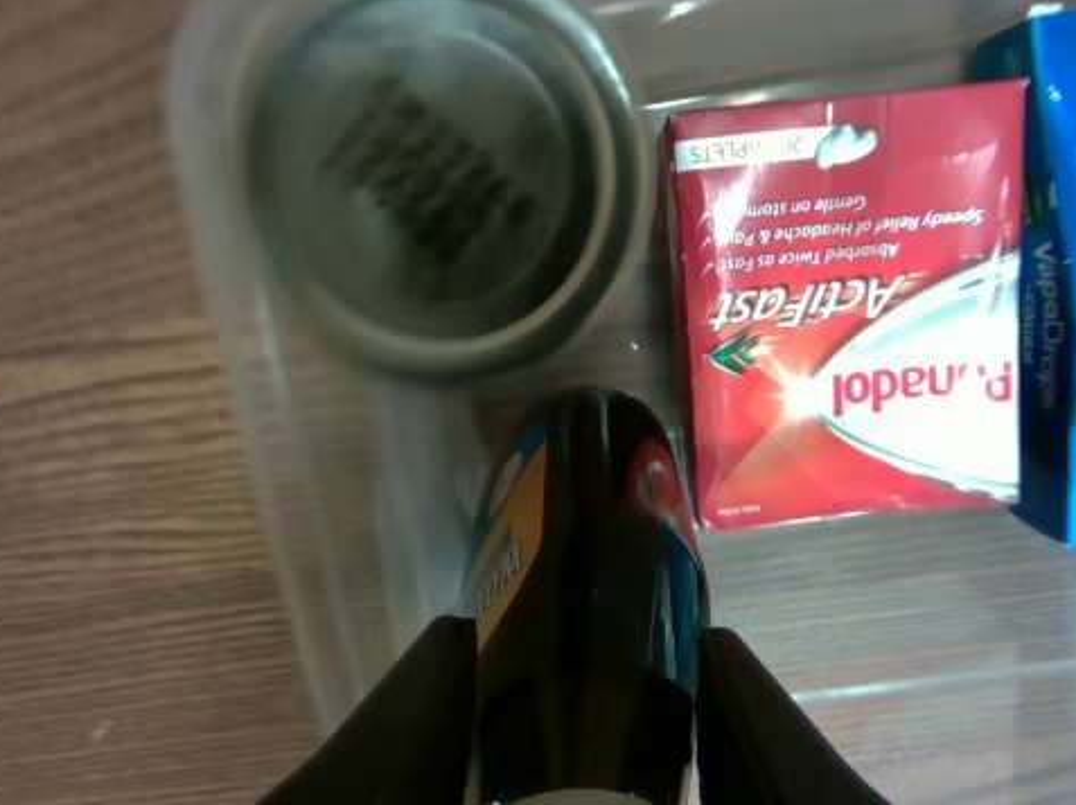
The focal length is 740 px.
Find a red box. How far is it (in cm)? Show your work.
Pixel: (842, 222)
Endpoints: (838, 97), (876, 508)
Size in the image = √((876 − 838)² + (508 − 97)²) = 413 px
Real size ≈ 8.7 cm
Depth = focal length × real size ÷ size in the image = 740 × 8.7 ÷ 413 = 15.6 cm
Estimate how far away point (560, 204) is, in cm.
18.0
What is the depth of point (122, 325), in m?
0.189
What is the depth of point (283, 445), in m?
0.196
